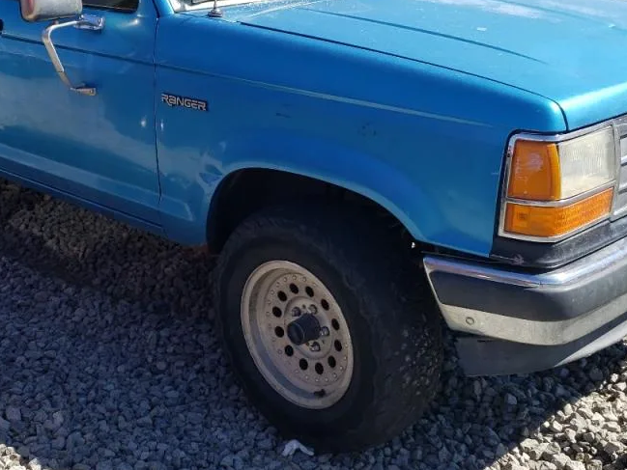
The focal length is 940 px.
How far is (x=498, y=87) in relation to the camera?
8.70ft

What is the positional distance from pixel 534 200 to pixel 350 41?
79cm

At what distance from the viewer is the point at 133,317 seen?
425 centimetres

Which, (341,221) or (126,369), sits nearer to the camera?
(341,221)

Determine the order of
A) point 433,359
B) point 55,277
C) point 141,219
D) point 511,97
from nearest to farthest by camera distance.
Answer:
point 511,97, point 433,359, point 141,219, point 55,277

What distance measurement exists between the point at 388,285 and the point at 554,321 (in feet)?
1.64

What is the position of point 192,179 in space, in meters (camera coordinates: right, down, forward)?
(-0.43, -0.20, 3.35)

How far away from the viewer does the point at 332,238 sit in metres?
2.97

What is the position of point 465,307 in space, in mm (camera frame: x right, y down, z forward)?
(427, 203, 2776)

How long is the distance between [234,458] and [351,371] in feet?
1.73

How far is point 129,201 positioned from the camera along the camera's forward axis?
3.68 m

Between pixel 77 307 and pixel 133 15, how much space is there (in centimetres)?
154

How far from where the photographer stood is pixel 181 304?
4.40 meters

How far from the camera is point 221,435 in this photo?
11.2 ft

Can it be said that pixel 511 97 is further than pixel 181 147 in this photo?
No

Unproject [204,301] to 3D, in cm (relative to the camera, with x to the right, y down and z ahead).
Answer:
(-51, 31, 443)

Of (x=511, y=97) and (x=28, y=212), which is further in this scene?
(x=28, y=212)

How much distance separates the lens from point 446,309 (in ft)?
9.27

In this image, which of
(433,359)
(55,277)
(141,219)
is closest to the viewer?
(433,359)

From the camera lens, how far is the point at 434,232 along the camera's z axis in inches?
109

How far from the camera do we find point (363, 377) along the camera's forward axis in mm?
3059

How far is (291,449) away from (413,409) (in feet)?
1.55

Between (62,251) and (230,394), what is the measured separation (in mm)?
1702
